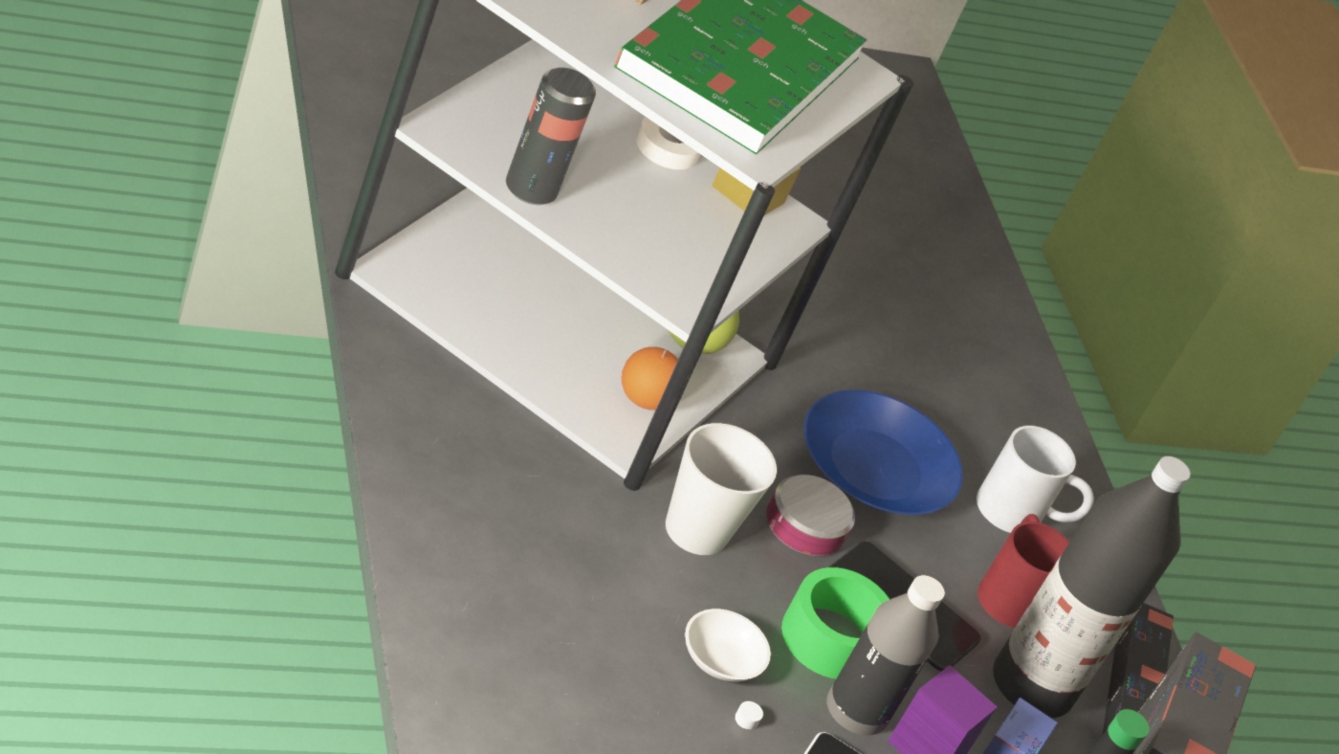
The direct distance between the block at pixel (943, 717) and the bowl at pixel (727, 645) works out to 0.22 metres.
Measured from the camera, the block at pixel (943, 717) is 2.25 metres away.
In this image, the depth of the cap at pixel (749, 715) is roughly 2.26 metres.
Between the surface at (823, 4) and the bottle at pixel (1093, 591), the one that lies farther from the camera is the surface at (823, 4).
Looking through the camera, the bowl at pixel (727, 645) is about 2.33 metres away.
